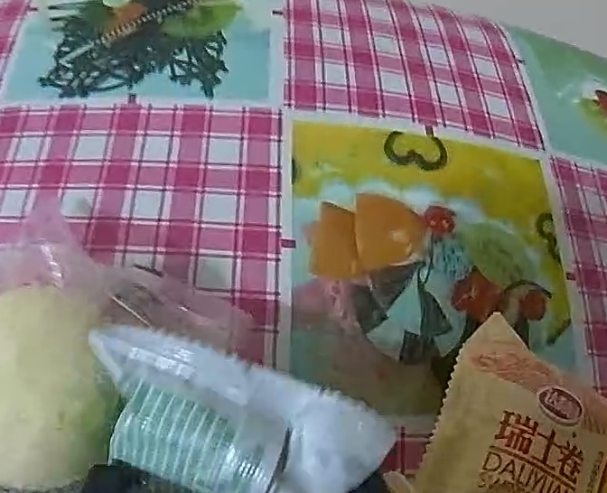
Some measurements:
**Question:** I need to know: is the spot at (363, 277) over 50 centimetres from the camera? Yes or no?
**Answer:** No.

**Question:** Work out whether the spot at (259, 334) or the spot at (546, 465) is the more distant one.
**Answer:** The spot at (259, 334).

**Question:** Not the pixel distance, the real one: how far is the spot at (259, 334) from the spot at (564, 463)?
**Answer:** Roughly 10.5 centimetres.

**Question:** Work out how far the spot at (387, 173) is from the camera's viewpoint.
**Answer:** Roughly 21.9 centimetres.

